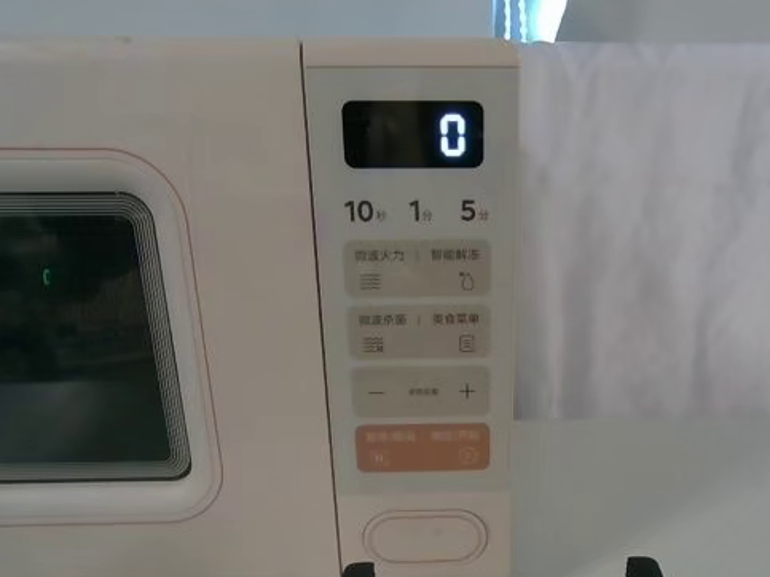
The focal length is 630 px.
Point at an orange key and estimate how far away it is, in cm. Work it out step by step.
Pixel: (421, 450)
Endpoints: (356, 449), (490, 446)
Apparent size = √((490 − 356)² + (449 − 446)²) = 134 px
Actual size ≈ 5.9 cm
Distance = focal length × actual size / apparent size = 630 × 5.9 / 134 = 27.7 cm
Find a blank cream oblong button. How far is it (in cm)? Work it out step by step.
Pixel: (426, 536)
Endpoints: (364, 538), (486, 535)
Apparent size = √((486 − 364)² + (538 − 535)²) = 122 px
Actual size ≈ 5.7 cm
Distance = focal length × actual size / apparent size = 630 × 5.7 / 122 = 29.4 cm
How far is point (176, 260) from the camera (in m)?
0.248
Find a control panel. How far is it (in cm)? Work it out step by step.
Pixel: (410, 303)
Endpoints: (322, 316), (512, 316)
Apparent size = 512 − 322 = 190 px
Actual size ≈ 7.8 cm
Distance = focal length × actual size / apparent size = 630 × 7.8 / 190 = 25.9 cm
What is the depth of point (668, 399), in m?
0.619
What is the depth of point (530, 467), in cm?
44.4
